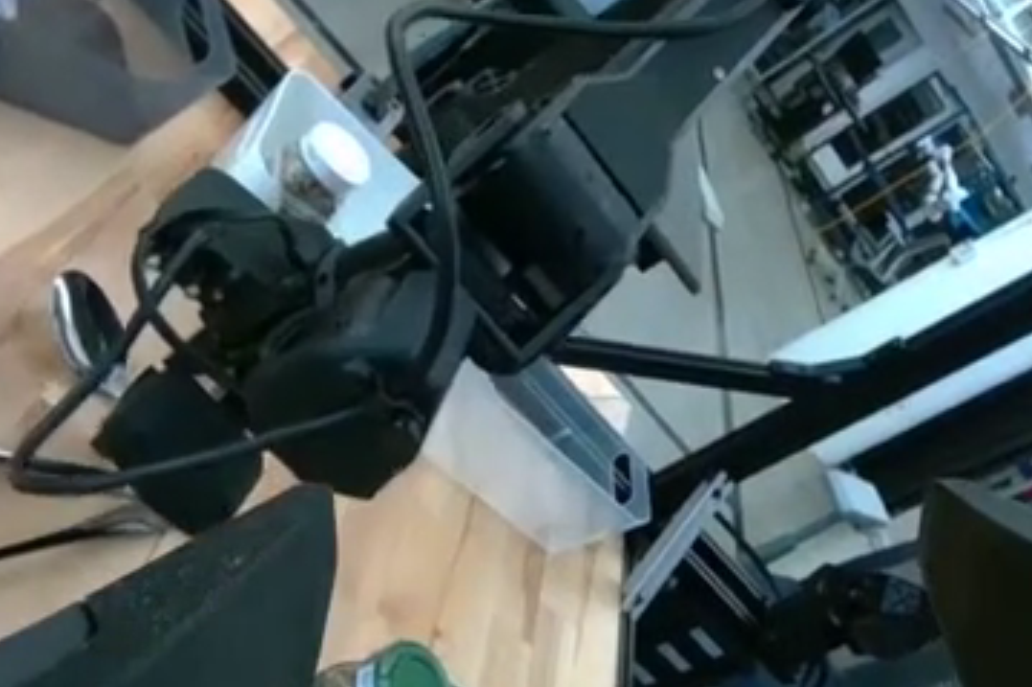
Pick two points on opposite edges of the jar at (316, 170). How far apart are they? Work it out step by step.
True size ≈ 4.2 cm
Edges: (290, 146), (345, 197)
Size in the image = √((345 - 290)² + (197 - 146)²) = 75 px
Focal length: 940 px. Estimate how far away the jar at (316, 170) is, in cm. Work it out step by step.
Distance from the camera = focal length × true size / size in the image = 940 × 4.2 / 75 = 52.6 cm
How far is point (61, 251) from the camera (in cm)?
49.1
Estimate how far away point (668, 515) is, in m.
0.857
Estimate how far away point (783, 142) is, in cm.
507.8
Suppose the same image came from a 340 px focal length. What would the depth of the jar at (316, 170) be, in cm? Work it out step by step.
Distance from the camera = focal length × true size / size in the image = 340 × 4.2 / 75 = 19.0 cm
